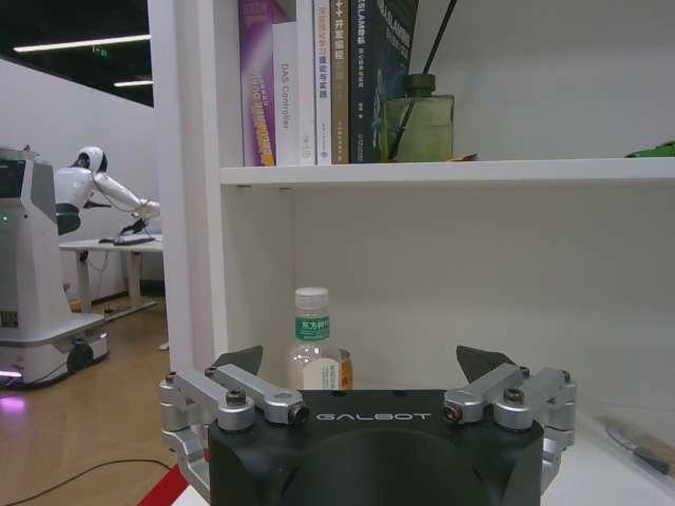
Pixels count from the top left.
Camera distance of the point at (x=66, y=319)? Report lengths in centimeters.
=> Somewhere near 255.3 centimeters.
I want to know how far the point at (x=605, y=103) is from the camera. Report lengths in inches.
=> Roughly 22.6 inches from the viewpoint.
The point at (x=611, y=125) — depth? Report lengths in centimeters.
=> Estimated at 57.5 centimeters.
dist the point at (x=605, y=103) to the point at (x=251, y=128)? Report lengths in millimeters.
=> I'd say 487 millimeters.
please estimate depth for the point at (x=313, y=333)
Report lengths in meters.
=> Roughly 0.482 meters from the viewpoint.
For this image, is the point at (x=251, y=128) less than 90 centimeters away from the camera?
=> Yes.
